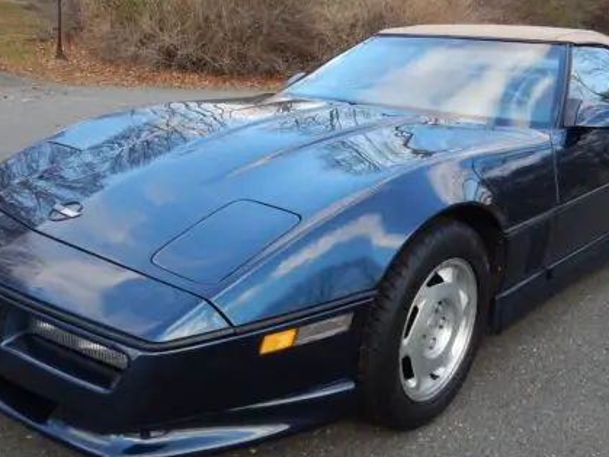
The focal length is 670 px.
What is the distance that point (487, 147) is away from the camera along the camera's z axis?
97.3 inches

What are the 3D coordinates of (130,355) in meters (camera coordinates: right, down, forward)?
(-0.42, 0.30, 1.61)

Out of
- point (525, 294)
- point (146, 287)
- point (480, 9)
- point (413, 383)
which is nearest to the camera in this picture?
point (146, 287)

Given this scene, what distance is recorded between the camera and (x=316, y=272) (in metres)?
1.81

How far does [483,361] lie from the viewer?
108 inches

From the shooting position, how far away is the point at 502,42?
10.8 feet

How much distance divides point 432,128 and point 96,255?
1.42 metres

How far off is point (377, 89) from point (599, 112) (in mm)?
997

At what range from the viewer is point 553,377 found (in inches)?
104

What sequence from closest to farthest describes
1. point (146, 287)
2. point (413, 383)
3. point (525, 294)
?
point (146, 287), point (413, 383), point (525, 294)

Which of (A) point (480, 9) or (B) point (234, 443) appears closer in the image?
(B) point (234, 443)

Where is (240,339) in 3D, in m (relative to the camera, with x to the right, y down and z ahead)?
(-0.16, 0.27, 1.68)

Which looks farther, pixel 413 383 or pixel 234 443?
pixel 413 383

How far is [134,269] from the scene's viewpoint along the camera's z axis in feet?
5.80

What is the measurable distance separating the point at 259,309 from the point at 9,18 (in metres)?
27.7

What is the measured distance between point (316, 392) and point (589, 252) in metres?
1.78

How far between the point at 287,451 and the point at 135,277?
0.77 metres

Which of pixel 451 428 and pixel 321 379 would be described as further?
pixel 451 428

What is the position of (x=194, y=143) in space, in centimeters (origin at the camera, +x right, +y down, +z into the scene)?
(-41, -31, 245)

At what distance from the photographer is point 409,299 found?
78.9 inches

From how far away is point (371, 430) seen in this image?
7.31ft

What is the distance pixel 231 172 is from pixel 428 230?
658mm

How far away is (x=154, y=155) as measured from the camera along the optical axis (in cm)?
237
